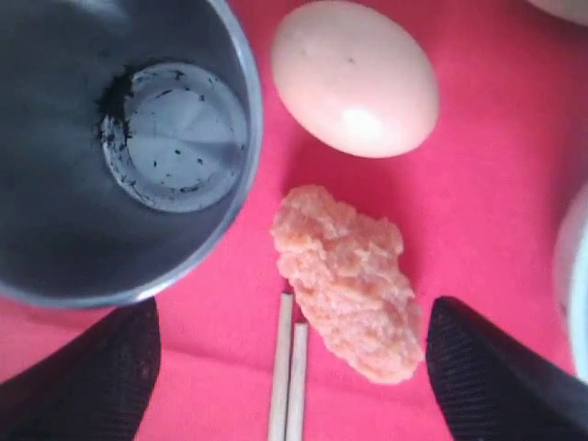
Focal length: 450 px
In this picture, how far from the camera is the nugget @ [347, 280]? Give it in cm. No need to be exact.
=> 15 cm
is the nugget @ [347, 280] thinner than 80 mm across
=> yes
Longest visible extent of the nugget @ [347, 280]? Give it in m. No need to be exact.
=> 0.07 m
